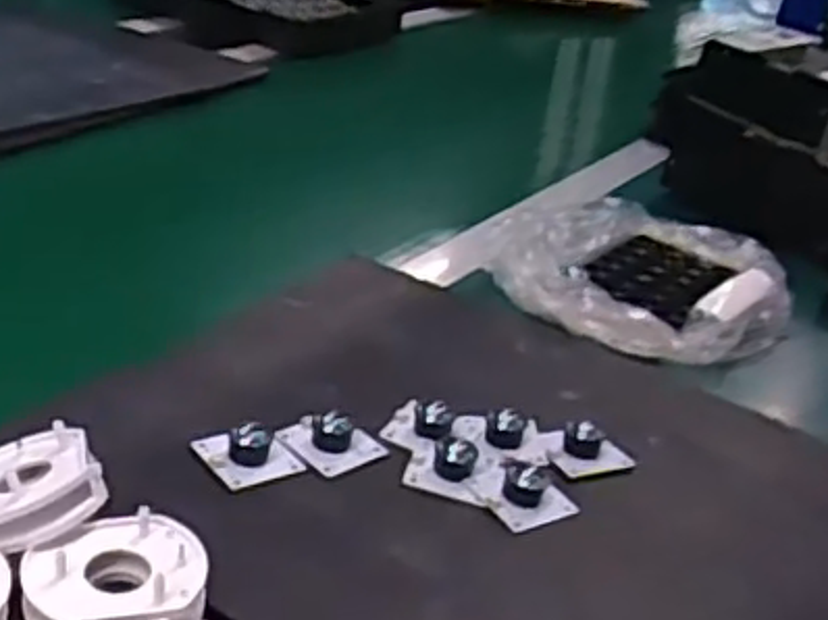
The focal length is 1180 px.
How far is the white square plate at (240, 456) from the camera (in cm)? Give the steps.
Endpoints: (189, 443), (306, 469)
True size ≈ 6.0 cm
Size in pixels = √((306 - 189)² + (469 - 443)²) = 120 px
Distance = focal length × true size / size in pixels = 1180 × 6.0 / 120 = 59.0 cm
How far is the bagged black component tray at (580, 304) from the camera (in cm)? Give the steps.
Endpoints: (503, 245), (786, 331)
True size ≈ 21.6 cm
Size in pixels = √((786 - 503)² + (331 - 245)²) = 296 px
Distance = focal length × true size / size in pixels = 1180 × 21.6 / 296 = 86.1 cm
